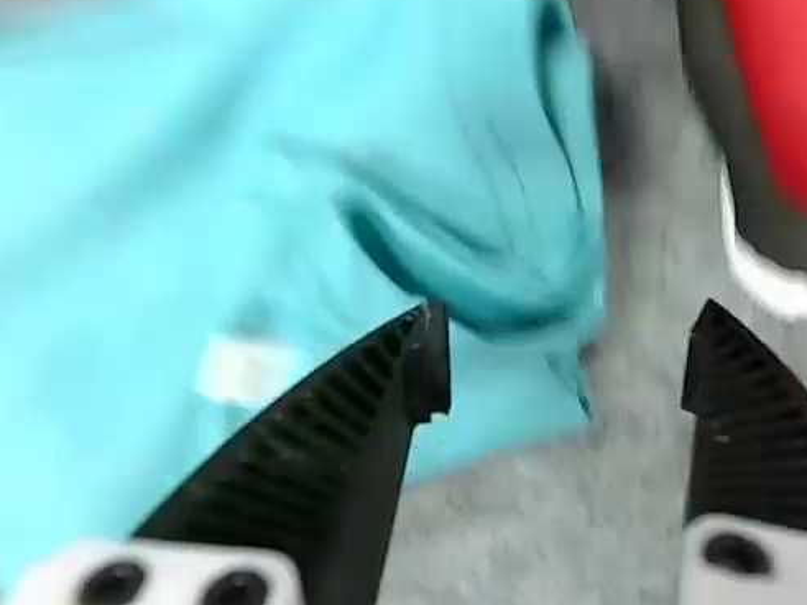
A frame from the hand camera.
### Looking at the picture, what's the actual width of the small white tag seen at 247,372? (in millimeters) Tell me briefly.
The width across the small white tag seen at 247,372 works out to 23 mm.

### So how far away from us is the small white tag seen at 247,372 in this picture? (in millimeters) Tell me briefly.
The small white tag seen at 247,372 is at a depth of 208 mm.

